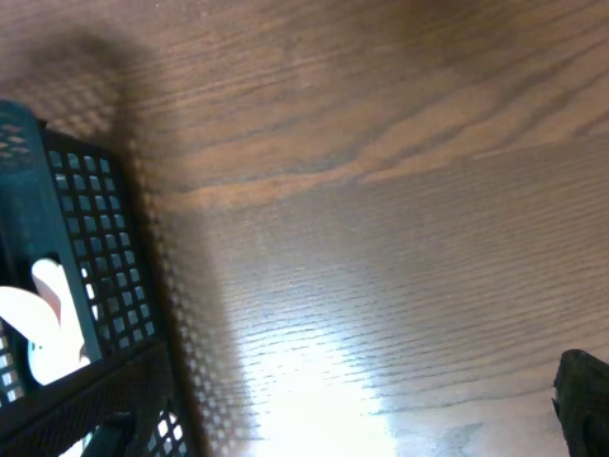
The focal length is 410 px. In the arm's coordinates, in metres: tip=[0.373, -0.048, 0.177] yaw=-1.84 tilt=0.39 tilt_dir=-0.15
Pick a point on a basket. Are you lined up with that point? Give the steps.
Basket: pixel (46, 188)
Where the gripper would land: (373, 265)
Gap right in the picture ≈ -0.162 m
Gap up in the picture ≈ 0.048 m
Picture right, in the arm's axes = (cos(yaw), sin(yaw)) = (cos(-1.84), sin(-1.84)) = (-0.266, -0.964)
Picture up, in the arm's axes = (-sin(yaw), cos(yaw)) = (0.964, -0.266)
Move = gap right × picture right + gap up × picture up = -0.162 × (-0.266, -0.964) + 0.048 × (0.964, -0.266) = (0.089, 0.143) m
Goal = tip + move = (0.373, -0.048) + (0.089, 0.143) = (0.462, 0.095) m
Distance to move = √(0.089² + 0.143²) = 0.168 m
Lined up (within 0.02 m)? 0.168 ≥ 0.02, so no
